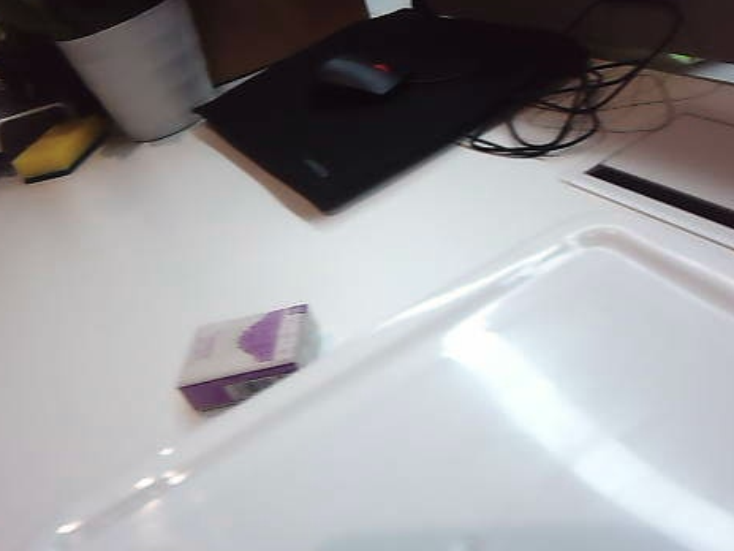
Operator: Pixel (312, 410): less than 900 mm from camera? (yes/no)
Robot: yes
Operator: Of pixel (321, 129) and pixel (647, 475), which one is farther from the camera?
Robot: pixel (321, 129)
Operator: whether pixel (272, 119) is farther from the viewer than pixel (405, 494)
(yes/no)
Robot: yes
